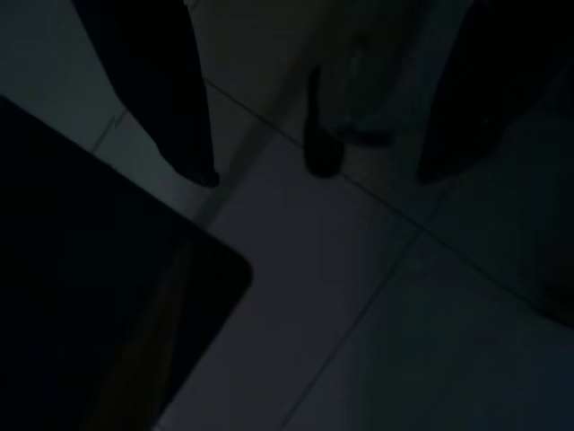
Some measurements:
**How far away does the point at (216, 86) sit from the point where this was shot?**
628 millimeters

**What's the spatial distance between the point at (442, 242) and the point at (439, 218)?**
45 millimeters

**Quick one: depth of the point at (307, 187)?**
640 millimeters

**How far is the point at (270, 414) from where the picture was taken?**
687 millimeters

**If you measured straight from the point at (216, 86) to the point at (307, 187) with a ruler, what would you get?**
240 millimeters

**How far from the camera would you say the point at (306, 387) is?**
680 millimeters

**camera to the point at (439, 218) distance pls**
643 millimeters

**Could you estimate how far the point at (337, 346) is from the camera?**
669 millimeters

